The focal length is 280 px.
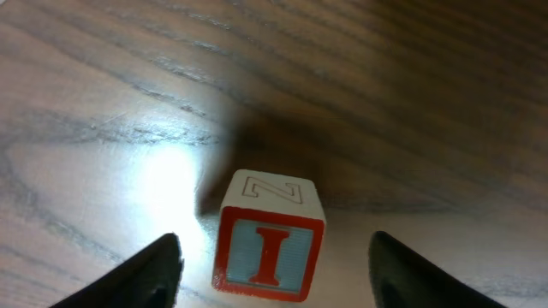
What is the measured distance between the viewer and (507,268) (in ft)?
0.384

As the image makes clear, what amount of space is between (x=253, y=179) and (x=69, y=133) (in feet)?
0.237

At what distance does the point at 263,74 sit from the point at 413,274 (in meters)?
0.075

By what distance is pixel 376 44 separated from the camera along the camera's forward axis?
0.095 metres

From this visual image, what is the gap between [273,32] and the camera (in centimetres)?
9.4

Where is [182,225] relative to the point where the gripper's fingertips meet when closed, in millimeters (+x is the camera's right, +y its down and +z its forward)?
(-36, -5, 19)

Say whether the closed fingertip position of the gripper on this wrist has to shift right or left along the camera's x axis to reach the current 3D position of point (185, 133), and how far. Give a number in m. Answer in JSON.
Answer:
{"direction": "left", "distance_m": 0.032}

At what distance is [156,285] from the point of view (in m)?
0.079

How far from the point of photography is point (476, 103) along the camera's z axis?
0.326 feet

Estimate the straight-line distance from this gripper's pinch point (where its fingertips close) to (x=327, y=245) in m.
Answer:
0.032

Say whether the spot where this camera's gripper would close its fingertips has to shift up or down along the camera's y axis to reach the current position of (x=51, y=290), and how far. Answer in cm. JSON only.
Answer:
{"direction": "down", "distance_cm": 2.7}

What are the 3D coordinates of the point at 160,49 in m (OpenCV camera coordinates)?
(-0.039, -0.036, 0.096)

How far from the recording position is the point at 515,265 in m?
0.117

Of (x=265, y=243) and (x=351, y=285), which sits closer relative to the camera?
(x=265, y=243)

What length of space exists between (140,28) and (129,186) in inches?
2.32

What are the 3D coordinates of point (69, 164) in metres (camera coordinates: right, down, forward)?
(-0.079, 0.005, 0.108)

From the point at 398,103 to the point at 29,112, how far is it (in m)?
0.136

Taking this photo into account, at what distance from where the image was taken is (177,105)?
0.101 meters

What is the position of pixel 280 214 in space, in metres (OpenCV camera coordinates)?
(0.003, 0.017, 0.079)

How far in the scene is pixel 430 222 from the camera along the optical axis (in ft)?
0.367

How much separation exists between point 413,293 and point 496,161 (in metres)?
0.072

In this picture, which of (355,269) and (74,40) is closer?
(74,40)

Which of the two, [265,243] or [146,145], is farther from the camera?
[146,145]

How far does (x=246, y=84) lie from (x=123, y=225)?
0.252 feet

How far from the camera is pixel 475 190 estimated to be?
0.108 meters
